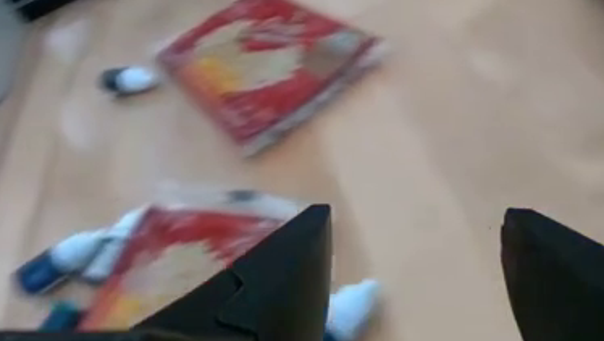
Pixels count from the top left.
> Please compare the spot at pixel 422,147 and the spot at pixel 318,21 and say which is nearer to the camera.
the spot at pixel 422,147
> How far apart, point to point, are the spot at pixel 63,26 and the spot at pixel 138,65?
19.6 cm
> Depth of the spot at pixel 138,65 from the viewer?
45.0 cm
> What is the distance between the spot at pixel 294,23 and the spot at pixel 318,21, measured point to point?
2.0 cm
> What's the as-the-crow-flies distance from the spot at pixel 422,147 to the spot at pixel 396,49?
8.8 cm
> The spot at pixel 396,49: more than 65 cm from the lens or not?
no
